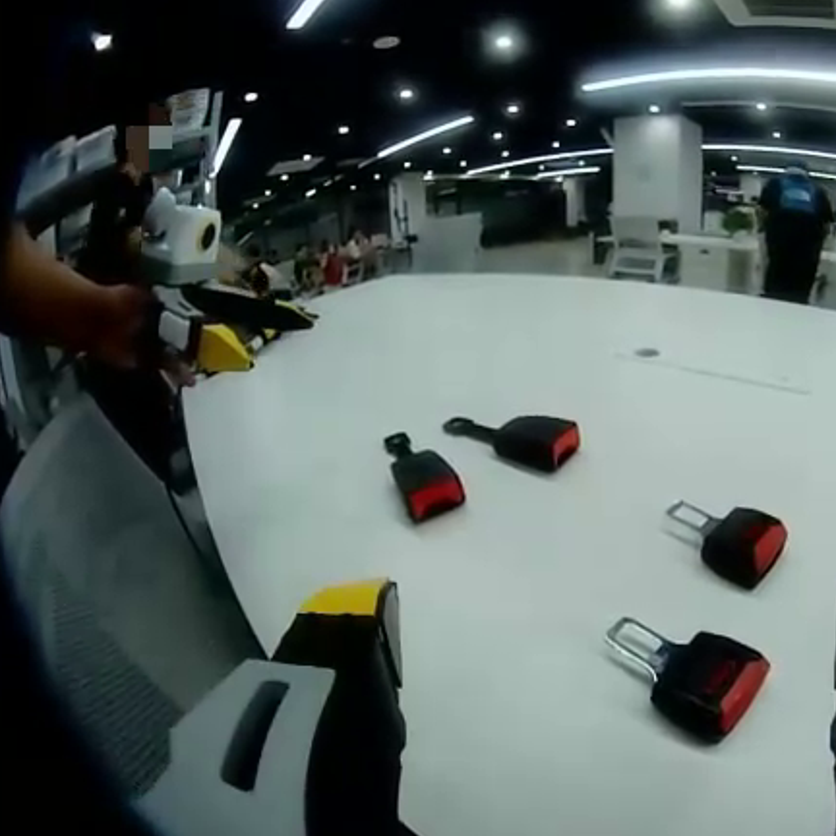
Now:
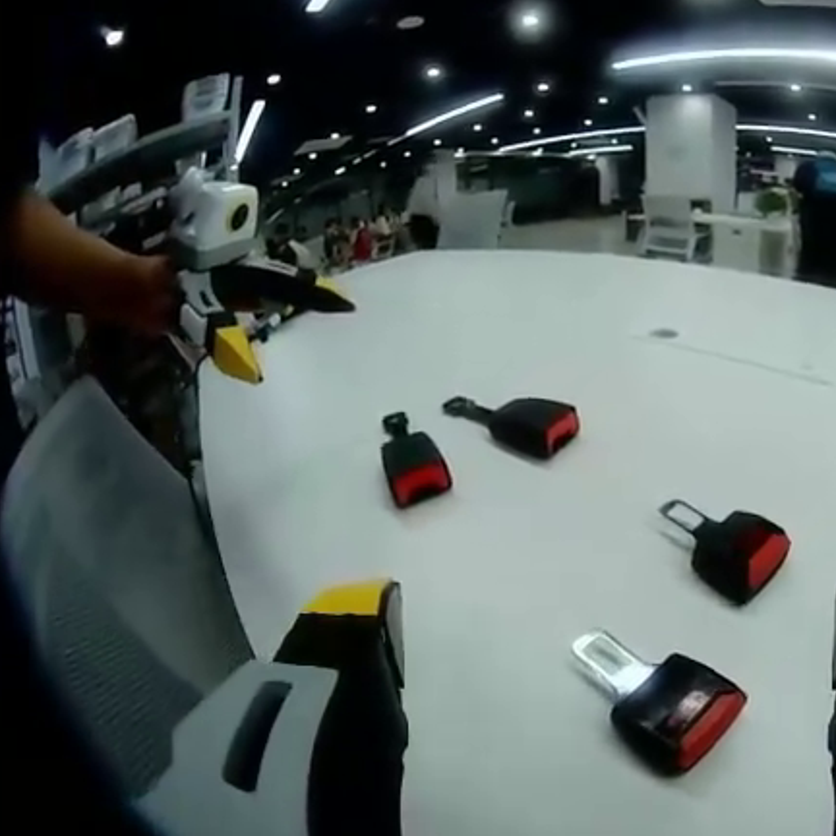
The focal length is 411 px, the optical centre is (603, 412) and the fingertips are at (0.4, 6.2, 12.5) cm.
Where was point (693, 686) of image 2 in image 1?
[724, 657]
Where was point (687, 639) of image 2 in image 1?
[707, 619]
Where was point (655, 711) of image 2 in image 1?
[692, 682]
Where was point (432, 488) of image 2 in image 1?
[446, 503]
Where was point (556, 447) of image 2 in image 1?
[561, 461]
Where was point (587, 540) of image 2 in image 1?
[601, 543]
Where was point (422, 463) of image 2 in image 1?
[436, 479]
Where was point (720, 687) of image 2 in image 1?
[748, 657]
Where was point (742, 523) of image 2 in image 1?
[743, 517]
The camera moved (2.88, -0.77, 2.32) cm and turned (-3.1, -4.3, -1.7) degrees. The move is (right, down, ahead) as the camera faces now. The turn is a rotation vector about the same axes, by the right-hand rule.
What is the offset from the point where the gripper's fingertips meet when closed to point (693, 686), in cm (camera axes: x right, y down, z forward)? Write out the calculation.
Match in image 1: (724, 657)
Lens distortion: noticeable, but triangulation still works here
Corrected for the turn = (724, 657) rotated by (3.1, 4.3, 1.7) degrees = (747, 637)
Parallax in x = 747 - 693 = 54 px
Pixels from centre = 747 - 603 = 144 px
Depth = (focal length × move right - pixels from centre × move ahead) / parallax = (411 × 2.88 - 144 × 2.32) / 54 = (1183.68 - 334.08) / 54 = 849.6 / 54 = 15.7 cm
Right of the camera ≈ 4.2 cm
Down from the camera ≈ 12.7 cm
From the fingertips = (right, down, depth) - fingertips = (4.2, 12.7, 15.7) - (0.4, 6.2, 12.5) = (3.8, 6.5, 3.2) cm
Between the fingers? no
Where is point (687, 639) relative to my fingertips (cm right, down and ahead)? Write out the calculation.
Match in image 1: (707, 619)
Lens distortion: noticeable, but triangulation still works here
Corrected for the turn = (707, 619) rotated by (3.1, 4.3, 1.7) degrees = (731, 599)
Parallax in x = 731 - 687 = 44 px
Pixels from centre = 731 - 603 = 128 px
Depth = (focal length × move right - pixels from centre × move ahead) / parallax = (411 × 2.88 - 128 × 2.32) / 44 = (1183.68 - 296.96) / 44 = 886.72 / 44 = 20.2 cm
Right of the camera ≈ 4.7 cm
Down from the camera ≈ 12.8 cm
From the fingertips = (right, down, depth) - fingertips = (4.7, 12.8, 20.2) - (0.4, 6.2, 12.5) = (4.3, 6.6, 7.7) cm
Between the fingers? no
